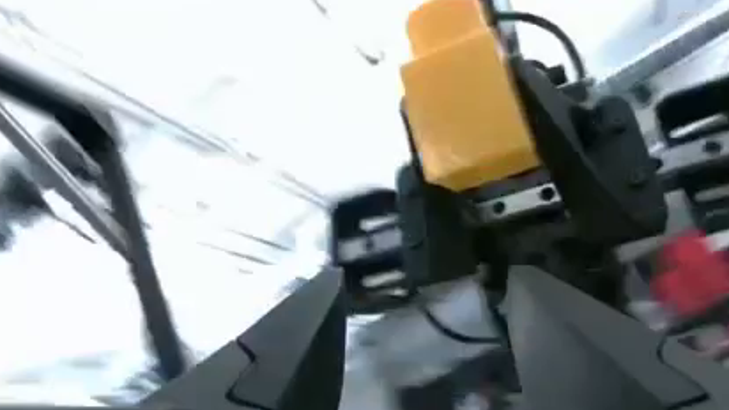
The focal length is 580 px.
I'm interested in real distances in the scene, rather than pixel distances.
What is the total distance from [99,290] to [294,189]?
1.338m

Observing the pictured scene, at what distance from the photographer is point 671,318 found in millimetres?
2226

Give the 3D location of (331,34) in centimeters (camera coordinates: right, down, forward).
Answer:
(-16.4, -85.8, 285.1)

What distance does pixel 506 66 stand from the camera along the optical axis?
0.163m

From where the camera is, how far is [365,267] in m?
0.270

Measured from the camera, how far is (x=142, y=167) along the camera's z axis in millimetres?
2986

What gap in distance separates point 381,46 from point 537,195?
294.0 centimetres

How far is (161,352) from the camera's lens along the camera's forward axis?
2.316 ft

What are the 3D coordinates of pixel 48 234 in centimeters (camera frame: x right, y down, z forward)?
(-157.6, 14.4, 285.2)

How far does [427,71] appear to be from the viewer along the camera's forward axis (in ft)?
0.529

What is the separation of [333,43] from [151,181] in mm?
1233

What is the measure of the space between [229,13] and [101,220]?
1907 millimetres

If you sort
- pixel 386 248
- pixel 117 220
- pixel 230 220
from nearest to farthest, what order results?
1. pixel 386 248
2. pixel 117 220
3. pixel 230 220

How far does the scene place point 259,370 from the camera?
65 mm

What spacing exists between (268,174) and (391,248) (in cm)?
334.5

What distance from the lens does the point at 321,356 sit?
7.9 centimetres

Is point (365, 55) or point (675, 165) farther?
point (365, 55)

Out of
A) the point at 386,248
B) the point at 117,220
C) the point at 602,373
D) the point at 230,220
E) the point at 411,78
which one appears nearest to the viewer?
the point at 602,373

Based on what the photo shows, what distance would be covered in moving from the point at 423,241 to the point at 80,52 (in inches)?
96.72

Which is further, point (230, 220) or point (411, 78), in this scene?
point (230, 220)

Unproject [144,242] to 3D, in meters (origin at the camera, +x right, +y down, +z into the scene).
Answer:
(-0.295, 0.050, 0.767)

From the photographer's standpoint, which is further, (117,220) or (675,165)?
(117,220)

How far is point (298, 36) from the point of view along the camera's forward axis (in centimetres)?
276.8
